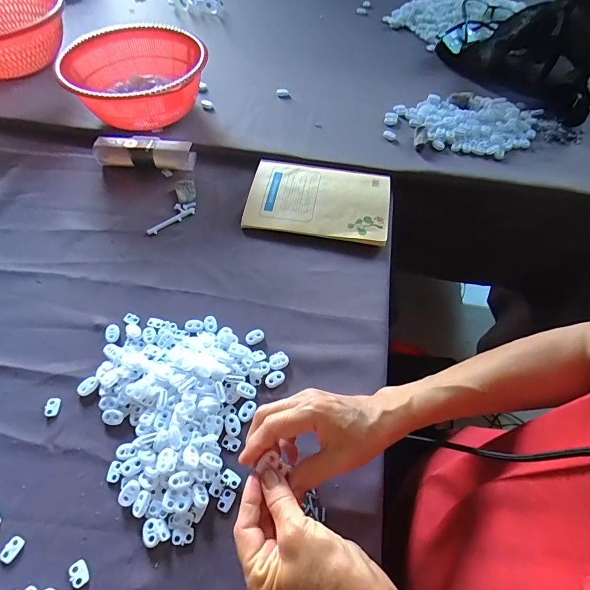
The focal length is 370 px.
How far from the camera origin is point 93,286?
1.595 feet

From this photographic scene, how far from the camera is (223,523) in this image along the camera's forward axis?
1.125 feet

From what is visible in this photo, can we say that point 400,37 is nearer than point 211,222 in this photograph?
No

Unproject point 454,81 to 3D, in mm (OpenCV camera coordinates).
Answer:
(314, -420, 730)

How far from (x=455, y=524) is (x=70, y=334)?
18.04 inches

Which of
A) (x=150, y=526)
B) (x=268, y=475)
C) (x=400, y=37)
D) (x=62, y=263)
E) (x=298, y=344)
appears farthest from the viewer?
(x=400, y=37)

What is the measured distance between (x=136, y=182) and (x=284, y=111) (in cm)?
30.6

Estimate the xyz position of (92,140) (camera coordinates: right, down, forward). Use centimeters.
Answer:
(-35.1, -26.8, 64.1)

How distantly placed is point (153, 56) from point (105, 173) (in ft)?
0.876

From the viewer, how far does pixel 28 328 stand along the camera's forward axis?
454mm

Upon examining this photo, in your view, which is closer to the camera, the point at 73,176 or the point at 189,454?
the point at 189,454

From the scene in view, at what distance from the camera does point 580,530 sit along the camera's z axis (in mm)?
234

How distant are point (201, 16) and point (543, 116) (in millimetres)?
831

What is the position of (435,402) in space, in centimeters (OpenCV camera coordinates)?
(12.4, 9.5, 32.8)

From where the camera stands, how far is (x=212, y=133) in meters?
0.671

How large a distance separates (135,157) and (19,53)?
37.3 cm

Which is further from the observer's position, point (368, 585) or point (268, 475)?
point (268, 475)

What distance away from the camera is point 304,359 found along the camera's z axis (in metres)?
0.434

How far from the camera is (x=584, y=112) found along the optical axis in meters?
0.657

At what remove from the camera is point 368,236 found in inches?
20.44

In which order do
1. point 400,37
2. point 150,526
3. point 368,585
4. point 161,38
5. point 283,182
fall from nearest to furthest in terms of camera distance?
1. point 368,585
2. point 150,526
3. point 283,182
4. point 161,38
5. point 400,37

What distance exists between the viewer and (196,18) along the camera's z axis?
37.10 inches

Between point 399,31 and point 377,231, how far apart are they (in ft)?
2.278
